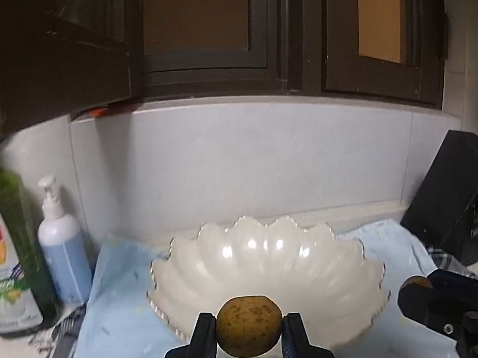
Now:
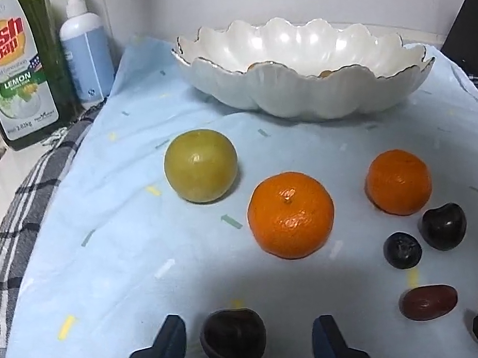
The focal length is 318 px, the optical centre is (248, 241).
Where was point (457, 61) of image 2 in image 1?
[418, 233]
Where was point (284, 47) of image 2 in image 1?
[251, 253]
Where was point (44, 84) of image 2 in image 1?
[27, 291]
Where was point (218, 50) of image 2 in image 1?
[190, 266]
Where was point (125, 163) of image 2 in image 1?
out of view
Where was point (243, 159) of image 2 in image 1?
out of view
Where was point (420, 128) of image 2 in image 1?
[372, 357]
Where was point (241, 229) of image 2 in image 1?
out of view
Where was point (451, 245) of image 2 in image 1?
out of view
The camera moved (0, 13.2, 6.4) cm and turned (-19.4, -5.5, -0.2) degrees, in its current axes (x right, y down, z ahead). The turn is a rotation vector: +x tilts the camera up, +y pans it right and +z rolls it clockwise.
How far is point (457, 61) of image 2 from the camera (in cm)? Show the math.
In image 1: (418, 233)
Lens distortion: too large to triangulate
Depth by eye ≈ 41.6 cm
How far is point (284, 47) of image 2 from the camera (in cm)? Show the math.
In image 1: (251, 253)
Lens distortion: too large to triangulate
Depth by eye ≈ 38.7 cm
